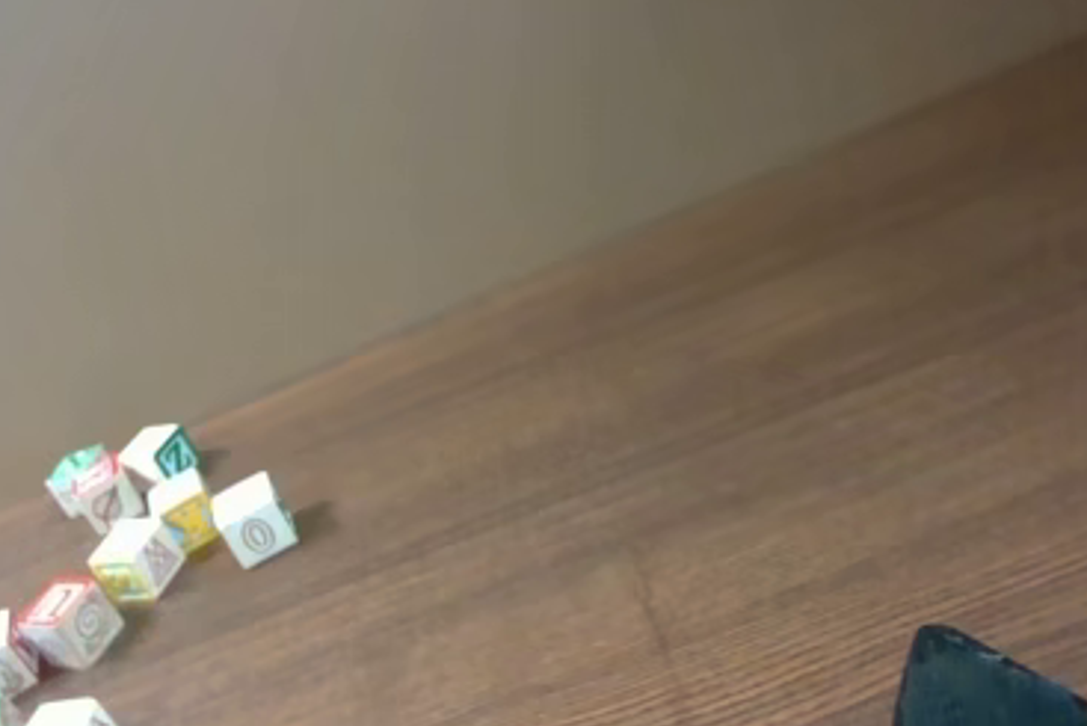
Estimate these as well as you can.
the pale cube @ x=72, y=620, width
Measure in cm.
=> Maybe 4.0 centimetres.
